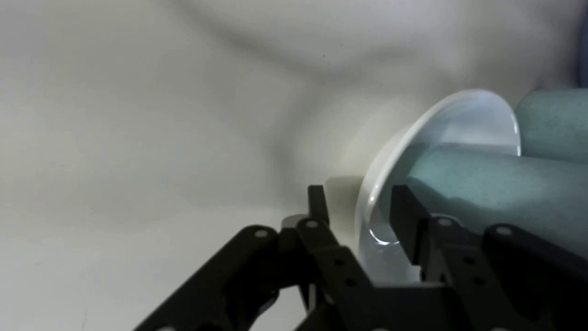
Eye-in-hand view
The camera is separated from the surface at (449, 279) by 0.093 m.
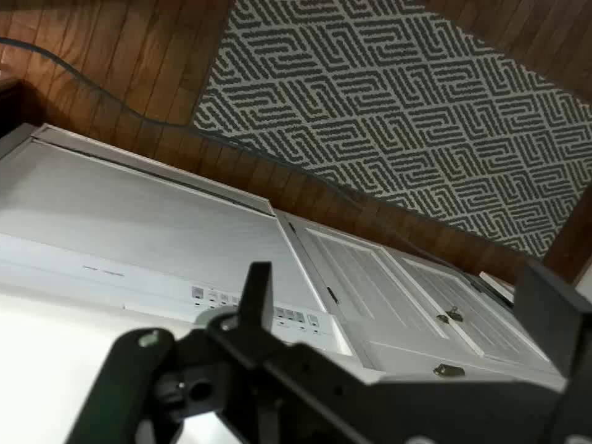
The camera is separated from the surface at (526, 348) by 1.141 m.
